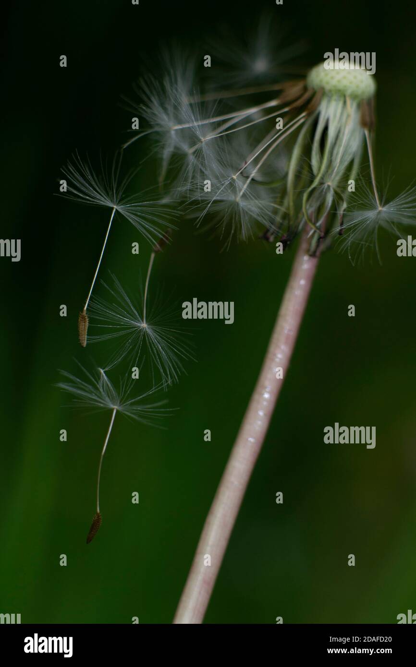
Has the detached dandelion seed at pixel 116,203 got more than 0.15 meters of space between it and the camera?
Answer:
No
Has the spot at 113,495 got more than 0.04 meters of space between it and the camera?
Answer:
Yes
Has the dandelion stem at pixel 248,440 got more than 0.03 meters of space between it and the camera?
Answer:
Yes
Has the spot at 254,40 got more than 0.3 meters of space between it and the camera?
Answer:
No
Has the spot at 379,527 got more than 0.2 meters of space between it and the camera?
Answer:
No
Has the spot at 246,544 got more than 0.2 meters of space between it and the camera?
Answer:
No
